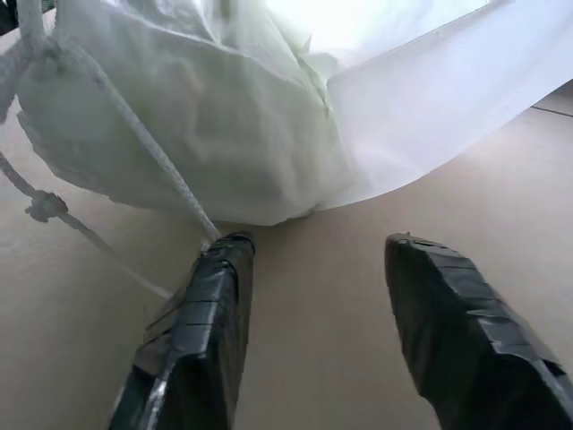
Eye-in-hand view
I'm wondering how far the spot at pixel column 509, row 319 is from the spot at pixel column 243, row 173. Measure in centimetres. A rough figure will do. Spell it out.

eight centimetres

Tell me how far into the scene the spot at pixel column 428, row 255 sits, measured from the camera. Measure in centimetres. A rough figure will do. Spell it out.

eight centimetres

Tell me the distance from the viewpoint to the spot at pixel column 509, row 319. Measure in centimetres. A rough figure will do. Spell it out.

six centimetres

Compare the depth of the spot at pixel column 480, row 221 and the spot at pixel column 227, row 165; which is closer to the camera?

the spot at pixel column 227, row 165

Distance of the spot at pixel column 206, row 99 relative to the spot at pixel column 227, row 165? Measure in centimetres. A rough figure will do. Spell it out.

two centimetres

